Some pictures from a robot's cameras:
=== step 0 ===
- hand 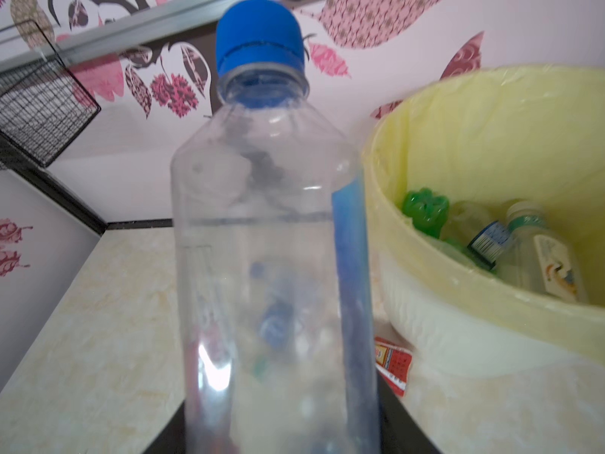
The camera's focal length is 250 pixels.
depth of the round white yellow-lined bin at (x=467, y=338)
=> 24.9cm
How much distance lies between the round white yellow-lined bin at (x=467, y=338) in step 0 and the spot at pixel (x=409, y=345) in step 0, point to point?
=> 19.0cm
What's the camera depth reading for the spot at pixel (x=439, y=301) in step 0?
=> 22.6cm
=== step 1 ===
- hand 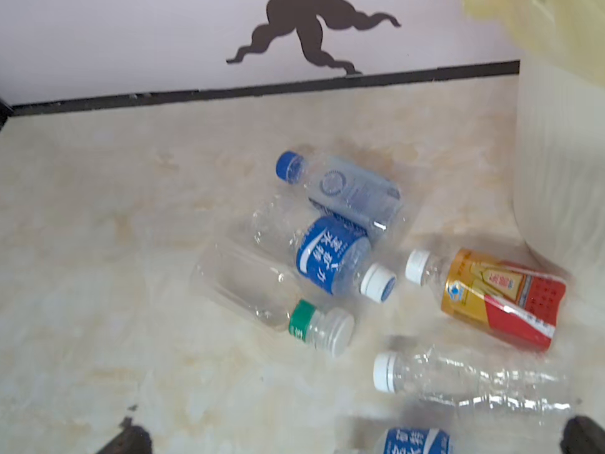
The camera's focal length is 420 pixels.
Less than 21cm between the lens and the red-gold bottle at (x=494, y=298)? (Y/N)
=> N
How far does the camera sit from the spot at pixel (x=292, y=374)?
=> 41.9cm
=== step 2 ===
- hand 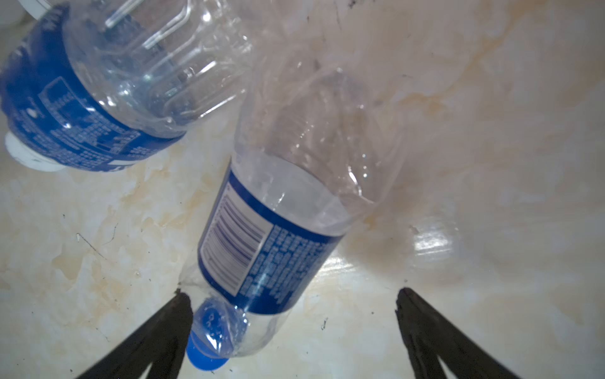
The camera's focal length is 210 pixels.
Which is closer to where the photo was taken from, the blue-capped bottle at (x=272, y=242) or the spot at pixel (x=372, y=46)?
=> the blue-capped bottle at (x=272, y=242)
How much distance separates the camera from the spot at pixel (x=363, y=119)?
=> 11.2cm
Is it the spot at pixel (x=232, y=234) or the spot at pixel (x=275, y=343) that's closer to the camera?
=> the spot at pixel (x=232, y=234)
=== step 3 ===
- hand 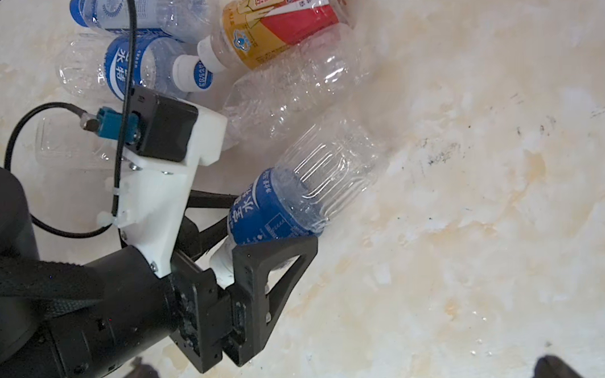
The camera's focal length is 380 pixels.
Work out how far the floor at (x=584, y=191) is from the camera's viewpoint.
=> 23.8cm
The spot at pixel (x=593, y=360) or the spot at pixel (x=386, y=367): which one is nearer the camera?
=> the spot at pixel (x=593, y=360)
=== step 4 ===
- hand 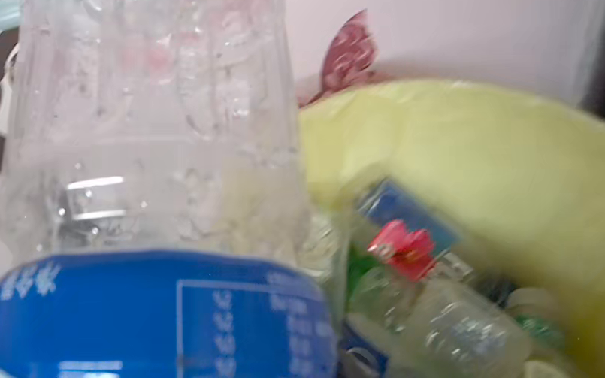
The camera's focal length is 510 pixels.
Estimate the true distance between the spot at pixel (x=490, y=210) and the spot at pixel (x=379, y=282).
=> 10.6cm
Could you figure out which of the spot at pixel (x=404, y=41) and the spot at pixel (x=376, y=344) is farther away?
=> the spot at pixel (x=404, y=41)
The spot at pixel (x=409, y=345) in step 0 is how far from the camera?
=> 42.2cm
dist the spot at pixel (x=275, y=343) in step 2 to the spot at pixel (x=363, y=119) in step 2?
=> 14.9cm
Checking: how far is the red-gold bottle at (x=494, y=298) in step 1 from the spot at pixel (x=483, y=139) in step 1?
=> 20.2cm
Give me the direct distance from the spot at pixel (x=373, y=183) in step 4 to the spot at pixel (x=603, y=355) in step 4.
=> 17.6cm
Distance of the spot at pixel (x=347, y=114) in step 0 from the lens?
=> 46.2cm
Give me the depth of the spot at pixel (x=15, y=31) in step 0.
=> 37.5cm
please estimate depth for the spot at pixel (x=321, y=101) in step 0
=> 44.4cm
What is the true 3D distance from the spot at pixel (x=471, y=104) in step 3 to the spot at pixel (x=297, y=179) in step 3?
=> 14.4cm
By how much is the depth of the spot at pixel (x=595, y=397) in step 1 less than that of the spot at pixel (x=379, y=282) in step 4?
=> 13.2cm
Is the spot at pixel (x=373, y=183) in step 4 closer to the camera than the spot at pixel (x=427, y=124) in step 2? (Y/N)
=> N
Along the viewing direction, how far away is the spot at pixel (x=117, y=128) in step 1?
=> 66.8cm
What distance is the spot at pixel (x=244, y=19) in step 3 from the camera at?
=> 30.3cm
